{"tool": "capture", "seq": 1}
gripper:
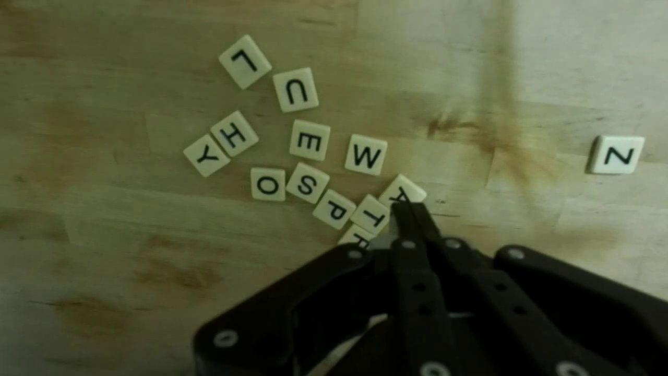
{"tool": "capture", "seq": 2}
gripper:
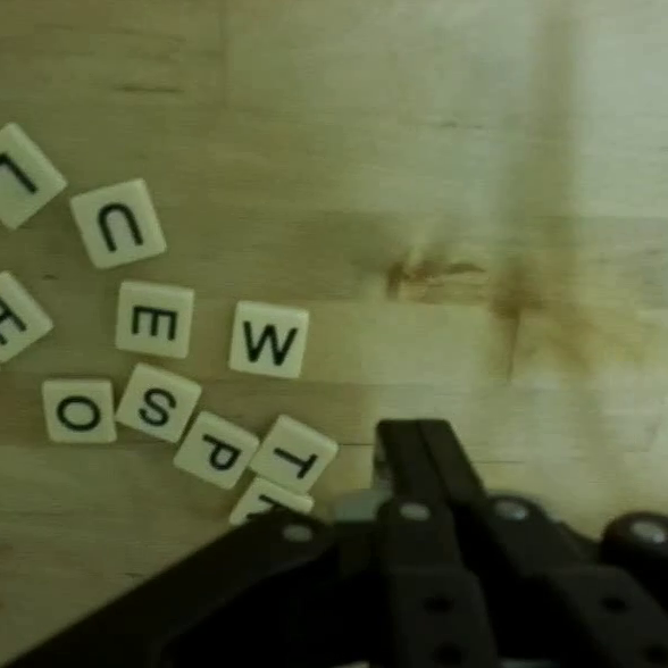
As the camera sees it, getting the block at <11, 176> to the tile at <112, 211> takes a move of 23 mm right, 8 mm down and 3 mm forward.
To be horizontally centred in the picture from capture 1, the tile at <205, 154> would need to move right.
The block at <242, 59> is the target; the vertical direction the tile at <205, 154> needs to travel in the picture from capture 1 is up.
